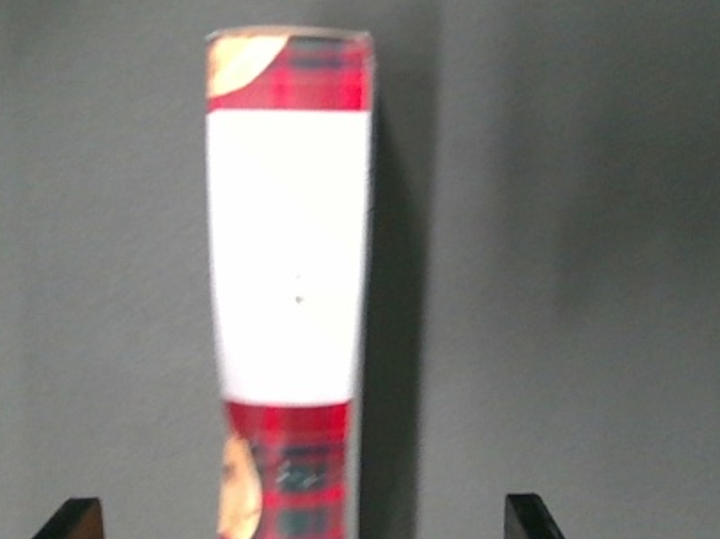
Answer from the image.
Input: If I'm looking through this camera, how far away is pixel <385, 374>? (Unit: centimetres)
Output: 25.7 cm
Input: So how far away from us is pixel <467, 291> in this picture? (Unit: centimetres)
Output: 25.1 cm
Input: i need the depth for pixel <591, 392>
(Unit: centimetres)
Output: 25.2 cm
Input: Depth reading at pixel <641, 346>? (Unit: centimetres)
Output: 24.8 cm
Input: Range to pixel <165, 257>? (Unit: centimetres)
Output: 25.9 cm
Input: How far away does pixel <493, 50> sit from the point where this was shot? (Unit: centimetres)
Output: 24.0 cm
